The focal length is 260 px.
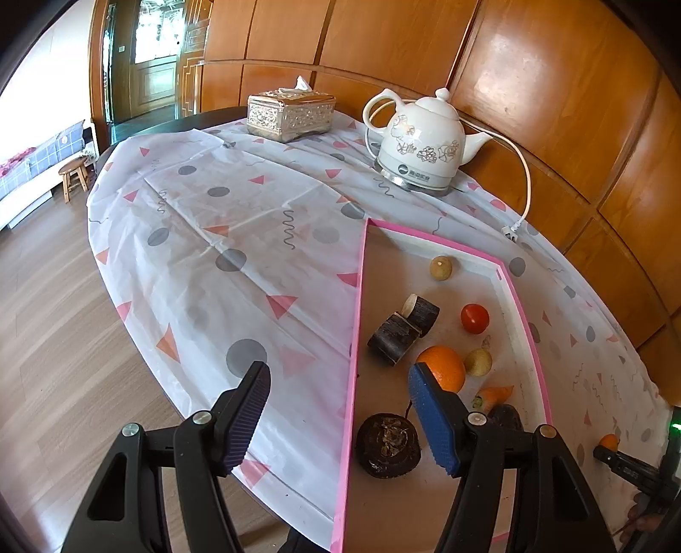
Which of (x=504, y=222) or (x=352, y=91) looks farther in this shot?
(x=352, y=91)

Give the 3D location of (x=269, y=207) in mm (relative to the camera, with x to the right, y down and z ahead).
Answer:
(-85, -110, 304)

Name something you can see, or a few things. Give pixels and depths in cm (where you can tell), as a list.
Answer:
- tangerine (608, 443)
- white kettle (421, 141): 35.7 cm
- red tomato (475, 318): 22.7 cm
- dark round fruit (388, 445): 13.9 cm
- pink-edged tray (355, 340): 17.8 cm
- patterned tissue box (292, 114): 42.1 cm

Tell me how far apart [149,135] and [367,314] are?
56.1 cm

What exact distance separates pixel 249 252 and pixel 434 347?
0.191m

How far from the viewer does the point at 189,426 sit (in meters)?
0.065

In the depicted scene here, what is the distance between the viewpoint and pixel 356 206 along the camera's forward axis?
33.5 centimetres

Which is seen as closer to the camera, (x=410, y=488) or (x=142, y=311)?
(x=410, y=488)

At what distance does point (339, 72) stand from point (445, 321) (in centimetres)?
68.1

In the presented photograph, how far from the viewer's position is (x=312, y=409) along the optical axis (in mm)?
170

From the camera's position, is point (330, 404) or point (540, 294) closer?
point (330, 404)

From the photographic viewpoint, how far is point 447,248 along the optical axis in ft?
0.949

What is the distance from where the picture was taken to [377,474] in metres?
0.130

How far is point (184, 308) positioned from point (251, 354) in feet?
0.249

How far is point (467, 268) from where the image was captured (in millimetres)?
301

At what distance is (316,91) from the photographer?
455mm

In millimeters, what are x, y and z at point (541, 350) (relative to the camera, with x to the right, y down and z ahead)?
(259, 69, 254)

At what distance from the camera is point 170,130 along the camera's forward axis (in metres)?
0.448
